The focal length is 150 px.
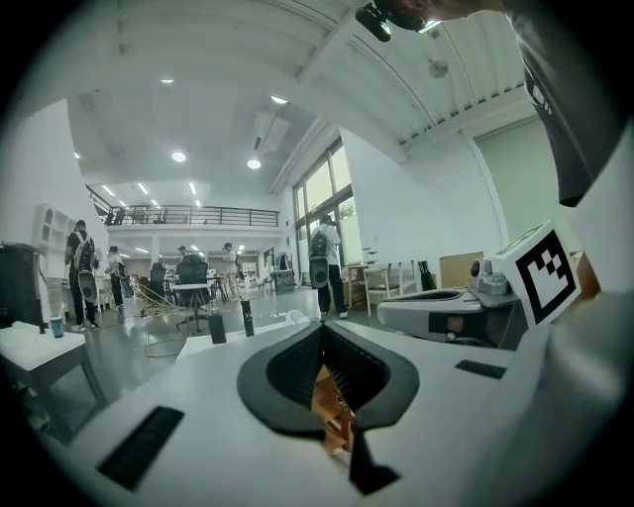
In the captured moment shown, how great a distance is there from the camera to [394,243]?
7.958 feet

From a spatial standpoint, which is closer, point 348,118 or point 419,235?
point 348,118

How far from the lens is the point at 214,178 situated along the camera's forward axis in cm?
529.3

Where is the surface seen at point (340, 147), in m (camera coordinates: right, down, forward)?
(0.632, -3.072, 3.899)

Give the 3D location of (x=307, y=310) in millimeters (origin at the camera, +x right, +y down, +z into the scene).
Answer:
(-210, 1114, 2648)

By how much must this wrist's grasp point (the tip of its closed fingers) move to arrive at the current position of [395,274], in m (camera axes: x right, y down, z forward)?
(1.218, 0.338, 2.111)

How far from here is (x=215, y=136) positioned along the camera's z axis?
3744 mm

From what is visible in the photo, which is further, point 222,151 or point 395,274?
point 222,151

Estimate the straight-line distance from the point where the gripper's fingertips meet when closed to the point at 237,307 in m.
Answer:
3.693

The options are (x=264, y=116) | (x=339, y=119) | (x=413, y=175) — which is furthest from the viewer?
(x=264, y=116)

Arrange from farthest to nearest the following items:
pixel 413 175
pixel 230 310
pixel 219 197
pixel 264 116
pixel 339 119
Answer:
pixel 219 197, pixel 264 116, pixel 230 310, pixel 413 175, pixel 339 119

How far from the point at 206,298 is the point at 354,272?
2452 mm

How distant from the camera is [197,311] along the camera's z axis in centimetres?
176.1

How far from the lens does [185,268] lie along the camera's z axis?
1958 mm

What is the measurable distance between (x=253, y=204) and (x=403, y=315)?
7164mm

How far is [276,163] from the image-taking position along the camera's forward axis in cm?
551.3

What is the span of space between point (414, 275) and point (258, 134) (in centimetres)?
538.5

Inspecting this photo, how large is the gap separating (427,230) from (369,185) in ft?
4.774

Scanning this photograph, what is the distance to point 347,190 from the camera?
144.10 inches

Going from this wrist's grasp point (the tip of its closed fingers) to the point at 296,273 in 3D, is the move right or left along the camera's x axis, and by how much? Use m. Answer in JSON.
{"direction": "left", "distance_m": 0.910}

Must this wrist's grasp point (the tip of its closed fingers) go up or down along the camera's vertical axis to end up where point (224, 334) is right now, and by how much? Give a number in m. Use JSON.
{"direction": "down", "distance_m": 0.313}

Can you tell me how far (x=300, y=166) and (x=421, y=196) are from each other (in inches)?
182.41

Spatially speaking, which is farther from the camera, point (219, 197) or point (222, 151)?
point (219, 197)

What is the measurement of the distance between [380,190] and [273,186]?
17.125 feet

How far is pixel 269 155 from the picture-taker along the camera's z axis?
5042 mm

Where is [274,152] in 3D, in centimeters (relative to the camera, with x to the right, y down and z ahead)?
(-165.3, -366.6, 491.8)

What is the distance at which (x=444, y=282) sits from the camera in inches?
68.94
